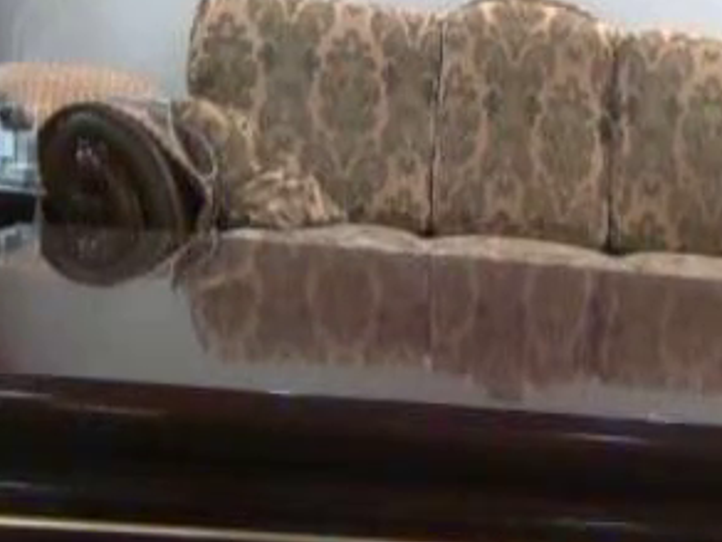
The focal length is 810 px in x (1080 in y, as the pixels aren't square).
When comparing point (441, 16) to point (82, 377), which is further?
point (441, 16)

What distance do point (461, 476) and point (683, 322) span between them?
51.5 centimetres

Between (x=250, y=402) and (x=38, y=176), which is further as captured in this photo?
(x=38, y=176)

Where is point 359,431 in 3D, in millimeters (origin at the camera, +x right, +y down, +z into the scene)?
(1, 103, 699)

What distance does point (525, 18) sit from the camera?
2.457 m

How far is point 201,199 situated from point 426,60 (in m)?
0.800

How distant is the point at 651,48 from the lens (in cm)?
238.8

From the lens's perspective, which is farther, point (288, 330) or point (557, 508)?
point (288, 330)

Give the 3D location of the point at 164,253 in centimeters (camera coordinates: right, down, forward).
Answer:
(-29.6, -1.7, 134.2)

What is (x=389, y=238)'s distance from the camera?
86.33 inches

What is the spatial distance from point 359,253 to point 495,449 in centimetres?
79.5

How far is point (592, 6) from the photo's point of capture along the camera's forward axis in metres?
2.666

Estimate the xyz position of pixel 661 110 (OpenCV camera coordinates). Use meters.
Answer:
(0.903, -0.367, 2.347)

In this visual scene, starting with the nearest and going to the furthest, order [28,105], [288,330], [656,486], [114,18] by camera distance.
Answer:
[656,486], [288,330], [28,105], [114,18]

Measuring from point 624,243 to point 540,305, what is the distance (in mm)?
1315

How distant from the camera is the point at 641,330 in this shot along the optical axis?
1004 millimetres

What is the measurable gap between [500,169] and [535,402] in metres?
1.748

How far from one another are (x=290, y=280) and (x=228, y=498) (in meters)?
0.471

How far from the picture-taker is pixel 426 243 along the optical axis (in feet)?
7.495

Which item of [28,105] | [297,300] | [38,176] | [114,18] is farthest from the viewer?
[114,18]

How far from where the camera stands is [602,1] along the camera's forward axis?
265.9 cm

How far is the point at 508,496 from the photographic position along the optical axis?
0.706 metres

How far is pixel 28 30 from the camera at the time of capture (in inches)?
115.91
